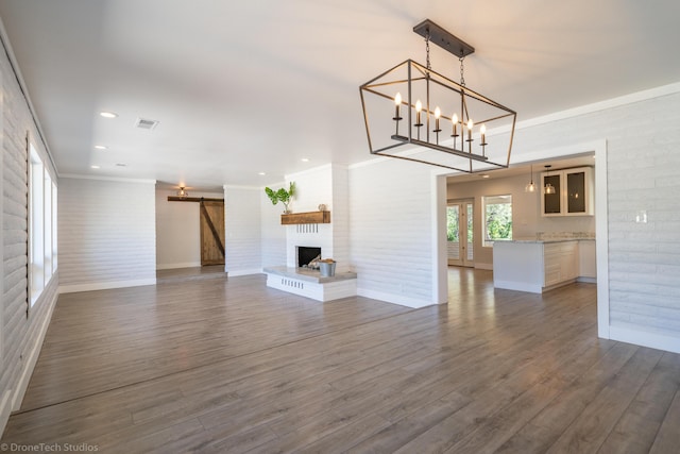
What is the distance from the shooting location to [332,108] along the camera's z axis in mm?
3629

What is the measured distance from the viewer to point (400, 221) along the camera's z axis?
5.88 meters

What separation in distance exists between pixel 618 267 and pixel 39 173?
691 centimetres

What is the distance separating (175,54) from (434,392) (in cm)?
314

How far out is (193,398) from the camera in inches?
102

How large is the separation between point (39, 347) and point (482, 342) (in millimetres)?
4808

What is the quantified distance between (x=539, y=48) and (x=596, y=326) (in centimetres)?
344

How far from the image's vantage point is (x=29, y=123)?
336cm

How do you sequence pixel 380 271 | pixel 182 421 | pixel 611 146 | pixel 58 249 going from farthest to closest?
pixel 58 249 → pixel 380 271 → pixel 611 146 → pixel 182 421

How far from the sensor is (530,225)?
352 inches

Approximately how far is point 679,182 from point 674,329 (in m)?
1.39

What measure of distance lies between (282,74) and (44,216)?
4139 millimetres

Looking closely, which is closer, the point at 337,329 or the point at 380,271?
the point at 337,329

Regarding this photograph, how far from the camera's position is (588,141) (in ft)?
12.1

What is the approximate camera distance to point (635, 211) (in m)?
3.42

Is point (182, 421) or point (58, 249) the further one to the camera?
point (58, 249)

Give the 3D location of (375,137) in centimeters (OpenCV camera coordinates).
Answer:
(49, -123, 470)

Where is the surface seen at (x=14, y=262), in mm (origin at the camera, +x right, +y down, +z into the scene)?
(-2492, 268, 2607)

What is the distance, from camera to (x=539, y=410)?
230cm

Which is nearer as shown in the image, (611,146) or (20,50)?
(20,50)

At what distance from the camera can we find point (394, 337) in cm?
389

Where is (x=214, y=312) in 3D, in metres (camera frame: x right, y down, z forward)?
(-2.02, 1.36, 5.46)

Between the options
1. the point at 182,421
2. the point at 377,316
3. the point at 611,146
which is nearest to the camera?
the point at 182,421
